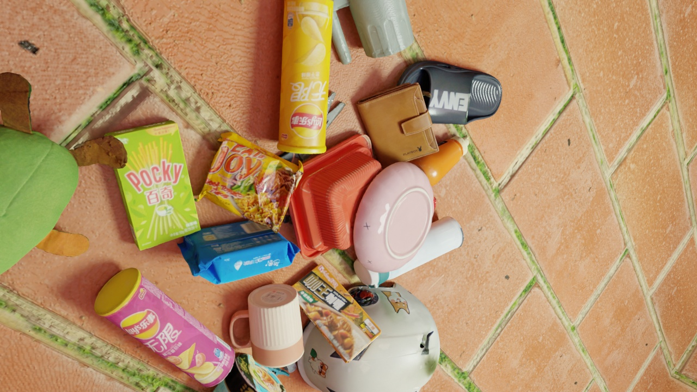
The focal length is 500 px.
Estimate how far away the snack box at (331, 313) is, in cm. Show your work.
Opposite edges: (303, 276), (363, 349)
Physical size across the line of sight ~ 15.7 cm
Size in the image = sqrt((363 - 303)**2 + (349 - 276)**2) = 94 px
Distance = focal length * physical size / size in the image = 500 * 15.7 / 94 = 83.5 cm
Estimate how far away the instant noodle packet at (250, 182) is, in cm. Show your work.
Opposite edges: (211, 163), (290, 196)
Physical size across the line of sight ~ 12.0 cm
Size in the image = sqrt((290 - 211)**2 + (196 - 163)**2) = 86 px
Distance = focal length * physical size / size in the image = 500 * 12.0 / 86 = 69.8 cm
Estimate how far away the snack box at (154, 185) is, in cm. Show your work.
Opposite edges: (141, 126), (166, 242)
Physical size across the line of sight ~ 15.5 cm
Size in the image = sqrt((166 - 141)**2 + (242 - 126)**2) = 119 px
Distance = focal length * physical size / size in the image = 500 * 15.5 / 119 = 65.1 cm
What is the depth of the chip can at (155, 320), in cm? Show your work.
Opposite edges: (105, 284), (231, 369)
Physical size across the line of sight ~ 21.3 cm
Size in the image = sqrt((231 - 105)**2 + (369 - 284)**2) = 152 px
Distance = focal length * physical size / size in the image = 500 * 21.3 / 152 = 70.1 cm
